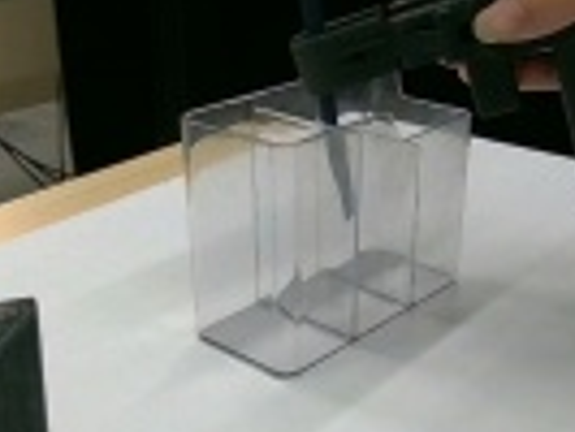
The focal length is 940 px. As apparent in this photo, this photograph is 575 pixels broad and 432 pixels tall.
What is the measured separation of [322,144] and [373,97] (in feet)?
0.34

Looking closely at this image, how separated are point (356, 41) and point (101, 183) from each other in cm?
32.1

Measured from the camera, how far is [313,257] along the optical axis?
37.1 cm

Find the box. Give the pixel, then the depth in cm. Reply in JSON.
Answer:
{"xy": [322, 235], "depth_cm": 37.2}

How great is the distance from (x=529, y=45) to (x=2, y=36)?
5.317 feet

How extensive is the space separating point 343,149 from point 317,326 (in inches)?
2.97

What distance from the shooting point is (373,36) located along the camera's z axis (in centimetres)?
37.7

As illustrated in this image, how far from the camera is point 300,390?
37.7 cm

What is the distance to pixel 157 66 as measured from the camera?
161.5 centimetres

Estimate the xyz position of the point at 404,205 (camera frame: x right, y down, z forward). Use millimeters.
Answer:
(51, -4, 408)

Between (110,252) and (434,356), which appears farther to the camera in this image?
(110,252)

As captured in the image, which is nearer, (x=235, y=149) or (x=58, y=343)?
(x=235, y=149)

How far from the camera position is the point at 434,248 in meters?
0.44

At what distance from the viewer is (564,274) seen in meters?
0.47

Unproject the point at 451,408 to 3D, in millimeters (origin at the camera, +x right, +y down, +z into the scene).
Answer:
(65, 76, 365)

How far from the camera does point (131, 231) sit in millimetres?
533

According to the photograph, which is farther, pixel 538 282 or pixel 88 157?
pixel 88 157

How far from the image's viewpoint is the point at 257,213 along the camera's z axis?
1.199 feet
